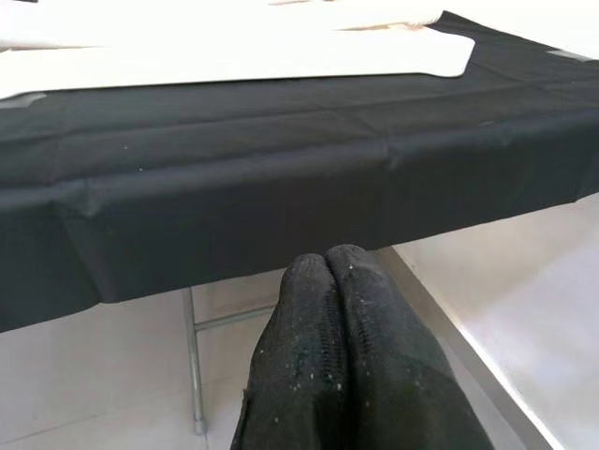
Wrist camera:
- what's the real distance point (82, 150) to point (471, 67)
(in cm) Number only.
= 45.5
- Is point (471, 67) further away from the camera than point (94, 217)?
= Yes.
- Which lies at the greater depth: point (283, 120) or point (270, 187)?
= point (283, 120)
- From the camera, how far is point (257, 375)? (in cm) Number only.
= 6.3
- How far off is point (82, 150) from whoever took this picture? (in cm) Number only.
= 27.2
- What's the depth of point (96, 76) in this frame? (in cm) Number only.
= 35.8
